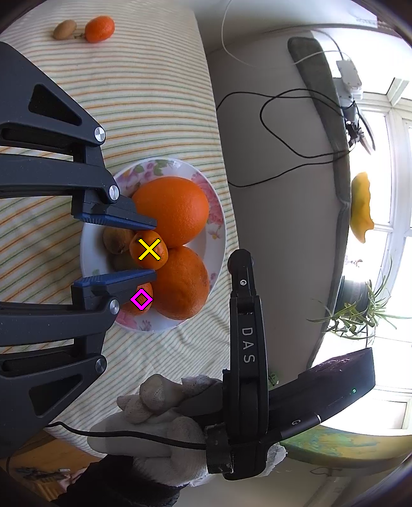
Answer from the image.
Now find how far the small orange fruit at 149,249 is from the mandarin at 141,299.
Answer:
0.044 m
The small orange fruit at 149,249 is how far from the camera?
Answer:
The camera is 0.119 m from the small orange fruit at 149,249.
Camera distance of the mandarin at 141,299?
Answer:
About 0.138 m.
